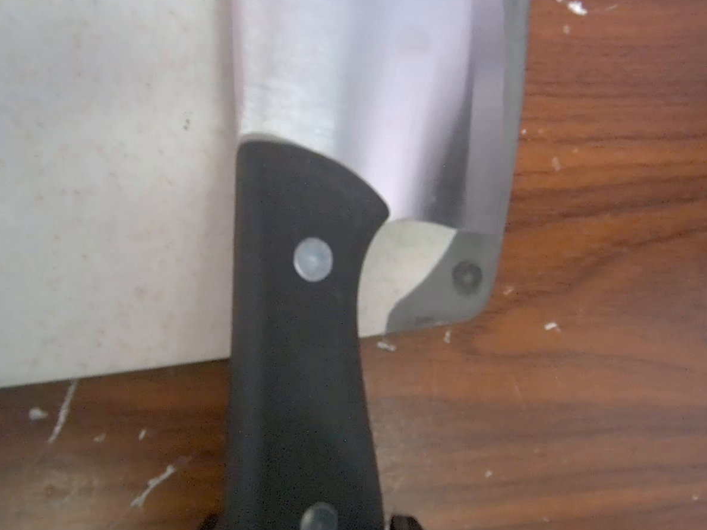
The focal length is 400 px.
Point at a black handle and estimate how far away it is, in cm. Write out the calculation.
Location: (299, 439)
Endpoints: (231, 382), (362, 383)
Size in pixels = sqrt((362 - 231)^2 + (383 - 382)^2) = 131 px
True size ≈ 2.7 cm
Distance from the camera = focal length * true size / size in pixels = 400 * 2.7 / 131 = 8.2 cm
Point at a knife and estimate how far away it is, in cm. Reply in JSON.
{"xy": [378, 3], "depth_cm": 9.3}
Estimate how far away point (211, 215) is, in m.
0.09
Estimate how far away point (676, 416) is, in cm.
12.9
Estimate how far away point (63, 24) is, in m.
0.08
